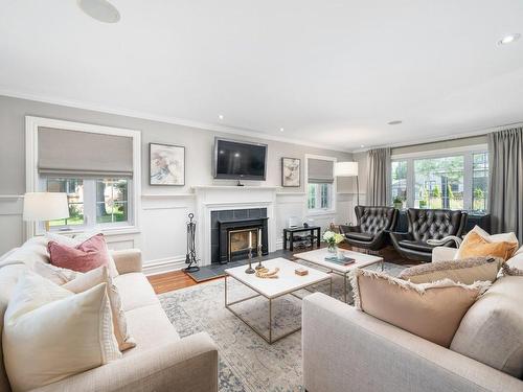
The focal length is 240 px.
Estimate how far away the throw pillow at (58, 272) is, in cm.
128.2
